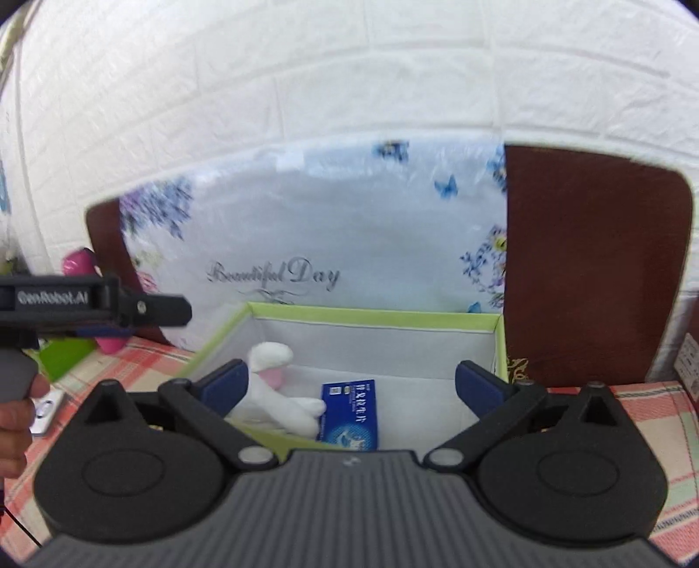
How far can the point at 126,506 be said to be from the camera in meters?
0.03

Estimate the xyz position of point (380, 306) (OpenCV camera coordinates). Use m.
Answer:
(0.029, 0.020, 0.315)

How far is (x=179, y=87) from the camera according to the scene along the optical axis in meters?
0.29

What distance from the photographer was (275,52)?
0.25m

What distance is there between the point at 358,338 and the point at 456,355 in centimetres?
10.2

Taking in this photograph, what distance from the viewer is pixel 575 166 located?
0.20 m

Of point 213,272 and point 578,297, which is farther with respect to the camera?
point 213,272

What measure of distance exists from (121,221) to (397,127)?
1.322 feet

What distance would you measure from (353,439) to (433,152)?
0.25 m

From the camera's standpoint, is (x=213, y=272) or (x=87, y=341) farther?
(x=87, y=341)

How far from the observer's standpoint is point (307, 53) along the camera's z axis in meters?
0.25

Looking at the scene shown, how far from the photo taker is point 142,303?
0.14m

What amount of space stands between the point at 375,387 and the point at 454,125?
27.1cm

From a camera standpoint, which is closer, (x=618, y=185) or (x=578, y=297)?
(x=618, y=185)

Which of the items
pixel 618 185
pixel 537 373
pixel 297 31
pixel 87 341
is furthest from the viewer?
pixel 87 341

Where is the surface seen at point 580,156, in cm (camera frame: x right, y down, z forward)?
(18.7, -10.5, 20.1)

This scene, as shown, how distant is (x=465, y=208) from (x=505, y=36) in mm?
162

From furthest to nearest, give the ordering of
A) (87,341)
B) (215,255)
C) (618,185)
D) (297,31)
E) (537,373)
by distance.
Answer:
(87,341) → (215,255) → (537,373) → (297,31) → (618,185)

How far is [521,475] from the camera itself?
4.6 cm

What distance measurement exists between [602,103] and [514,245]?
0.534 feet

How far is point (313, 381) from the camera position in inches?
14.20

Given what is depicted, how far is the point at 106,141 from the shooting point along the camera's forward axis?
0.36 m

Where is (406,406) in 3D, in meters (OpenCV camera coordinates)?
(0.057, 0.124, 0.312)
